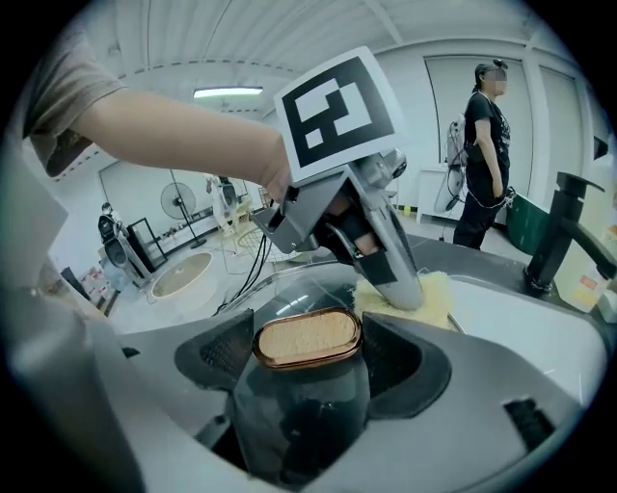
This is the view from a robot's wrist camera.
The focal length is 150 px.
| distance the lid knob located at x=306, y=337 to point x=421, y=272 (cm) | 21.6 |
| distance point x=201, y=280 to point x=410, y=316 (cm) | 138.1 |
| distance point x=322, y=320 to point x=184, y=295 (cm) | 136.8 |
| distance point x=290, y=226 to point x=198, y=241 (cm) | 411.6 |
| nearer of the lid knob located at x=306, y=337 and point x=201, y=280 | lid knob located at x=306, y=337 |
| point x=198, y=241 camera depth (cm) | 319.7 |
